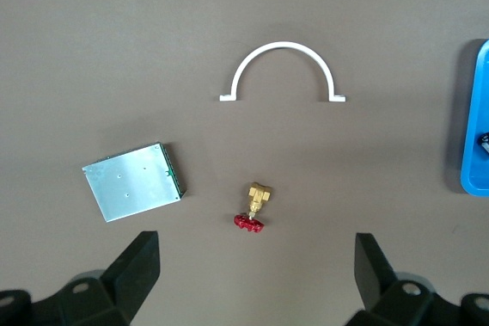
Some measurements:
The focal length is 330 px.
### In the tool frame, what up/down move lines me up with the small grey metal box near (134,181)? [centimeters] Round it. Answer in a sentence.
The TCP, moving up or down in gripper coordinates to center on the small grey metal box near (134,181), needs to go 6 cm down.

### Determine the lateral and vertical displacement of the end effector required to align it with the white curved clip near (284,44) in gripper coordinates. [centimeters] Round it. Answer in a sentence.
The sideways and vertical offset from the gripper's axis to the white curved clip near (284,44) is 2 cm to the right and 15 cm up.

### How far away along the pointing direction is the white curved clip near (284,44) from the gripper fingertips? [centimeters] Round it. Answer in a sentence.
The forward distance from the fingertips along the gripper's axis to the white curved clip near (284,44) is 36 cm.

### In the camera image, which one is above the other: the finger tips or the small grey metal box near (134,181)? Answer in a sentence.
The small grey metal box near (134,181) appears above the finger tips in the camera image.

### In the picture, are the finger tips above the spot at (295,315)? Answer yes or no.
Yes.

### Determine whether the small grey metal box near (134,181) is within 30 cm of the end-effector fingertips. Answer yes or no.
No

